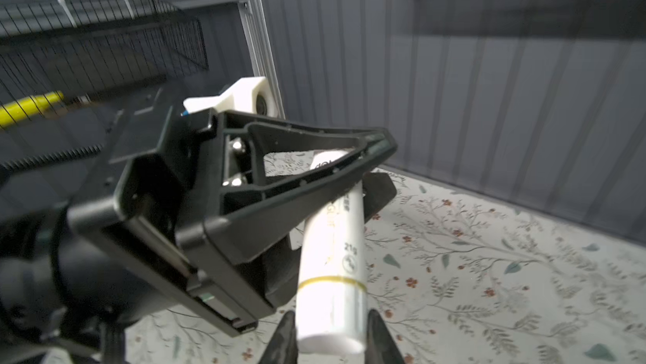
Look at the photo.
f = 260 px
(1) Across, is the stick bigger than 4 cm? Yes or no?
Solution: no
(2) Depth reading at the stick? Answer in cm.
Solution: 9.0
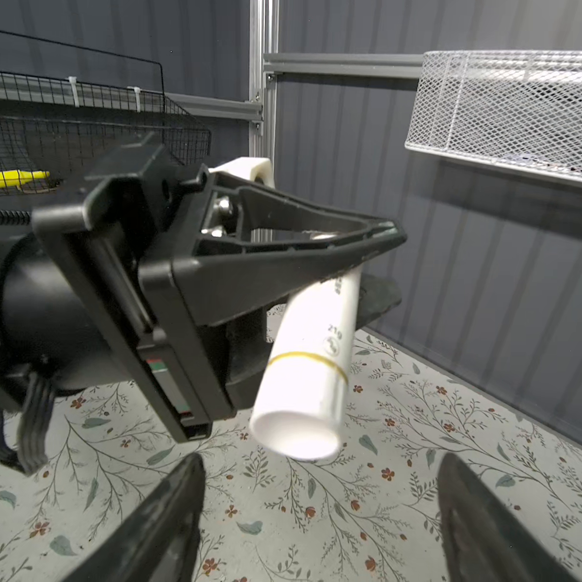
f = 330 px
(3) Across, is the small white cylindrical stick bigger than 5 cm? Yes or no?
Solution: no
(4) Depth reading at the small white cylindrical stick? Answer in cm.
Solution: 8.6
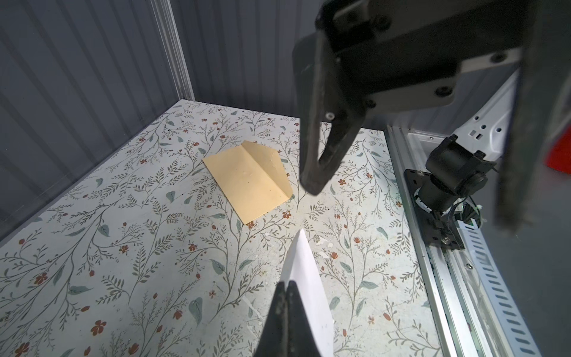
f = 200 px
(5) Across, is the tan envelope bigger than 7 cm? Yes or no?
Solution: yes
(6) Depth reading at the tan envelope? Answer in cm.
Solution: 46.2
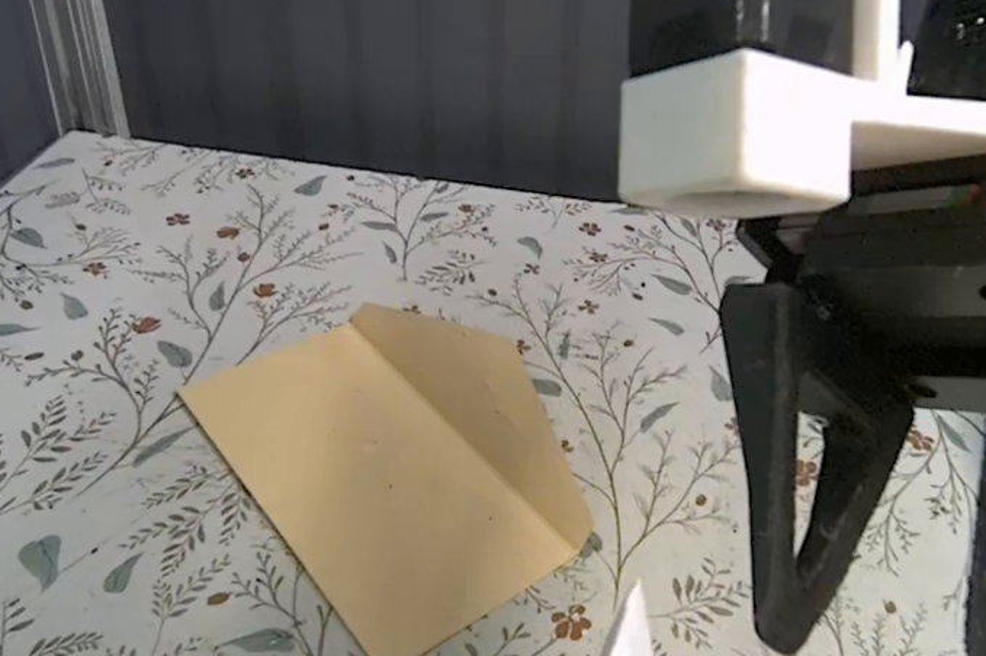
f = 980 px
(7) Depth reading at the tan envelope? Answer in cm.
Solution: 50.5
